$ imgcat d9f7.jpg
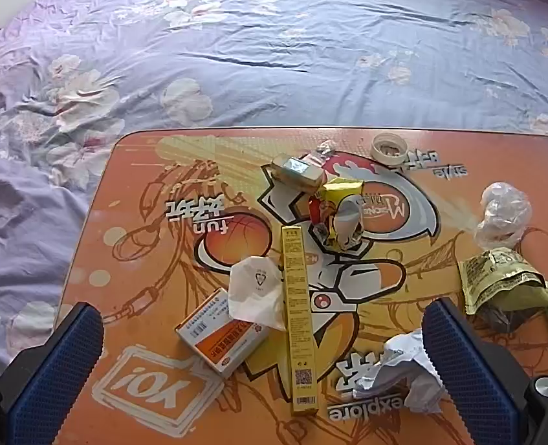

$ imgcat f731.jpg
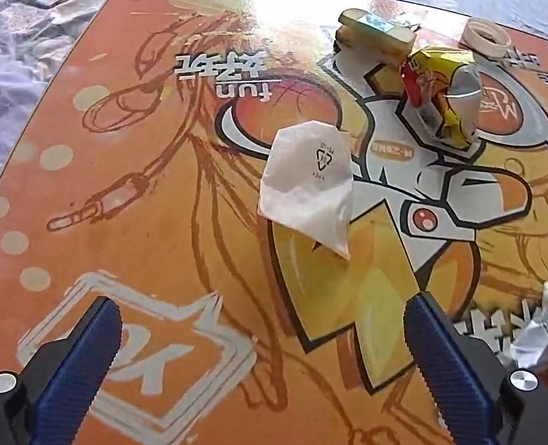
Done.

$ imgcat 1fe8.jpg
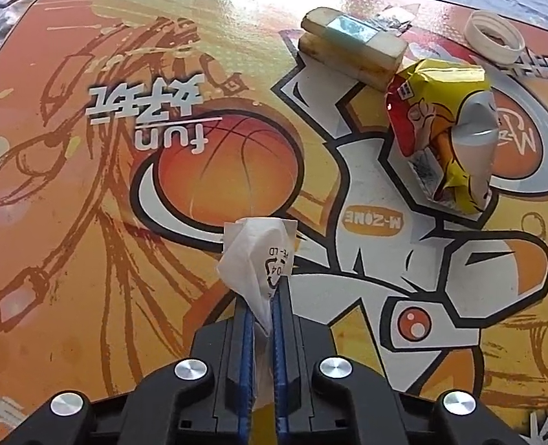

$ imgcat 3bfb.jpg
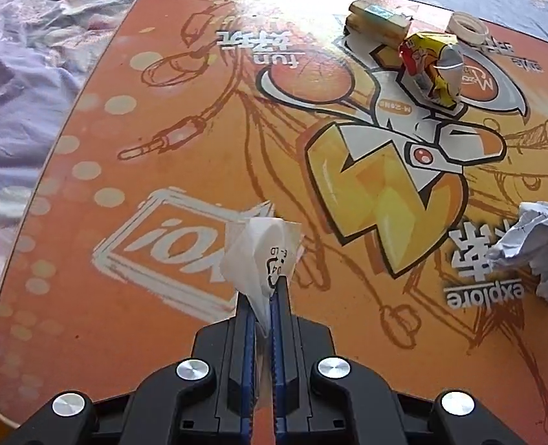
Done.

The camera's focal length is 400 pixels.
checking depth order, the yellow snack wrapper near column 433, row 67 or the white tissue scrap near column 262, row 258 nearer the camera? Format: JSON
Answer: {"answer": "white tissue scrap"}
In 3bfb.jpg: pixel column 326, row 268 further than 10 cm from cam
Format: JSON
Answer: {"answer": true}
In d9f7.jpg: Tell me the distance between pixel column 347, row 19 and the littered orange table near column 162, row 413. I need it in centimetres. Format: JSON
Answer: {"answer_cm": 112.0}
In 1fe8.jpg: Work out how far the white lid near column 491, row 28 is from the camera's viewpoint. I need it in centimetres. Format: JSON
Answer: {"answer_cm": 20.4}
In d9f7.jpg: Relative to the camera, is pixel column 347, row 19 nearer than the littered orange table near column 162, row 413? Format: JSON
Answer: {"answer": false}
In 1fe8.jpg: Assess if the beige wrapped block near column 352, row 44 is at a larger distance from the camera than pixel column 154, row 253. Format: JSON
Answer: {"answer": true}
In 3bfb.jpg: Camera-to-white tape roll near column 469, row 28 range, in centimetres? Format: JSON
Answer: {"answer_cm": 31.7}
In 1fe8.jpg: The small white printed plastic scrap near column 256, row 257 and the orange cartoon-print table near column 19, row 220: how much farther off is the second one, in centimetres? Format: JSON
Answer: {"answer_cm": 2.2}
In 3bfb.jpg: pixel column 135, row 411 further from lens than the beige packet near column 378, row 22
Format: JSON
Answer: {"answer": false}
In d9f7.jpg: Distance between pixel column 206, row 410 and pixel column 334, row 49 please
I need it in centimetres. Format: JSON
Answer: {"answer_cm": 93.1}
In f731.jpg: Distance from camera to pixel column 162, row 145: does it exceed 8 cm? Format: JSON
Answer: {"answer": true}
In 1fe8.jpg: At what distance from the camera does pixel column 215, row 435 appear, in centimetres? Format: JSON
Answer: {"answer_cm": 6.9}
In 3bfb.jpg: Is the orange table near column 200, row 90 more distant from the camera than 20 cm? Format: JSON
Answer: {"answer": true}
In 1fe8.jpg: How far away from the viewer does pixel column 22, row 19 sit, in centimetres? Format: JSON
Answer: {"answer_cm": 19.6}
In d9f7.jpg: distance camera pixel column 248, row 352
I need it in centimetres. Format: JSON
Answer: {"answer_cm": 28.1}
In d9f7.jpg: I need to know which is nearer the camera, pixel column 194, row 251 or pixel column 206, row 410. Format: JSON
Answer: {"answer": "pixel column 206, row 410"}
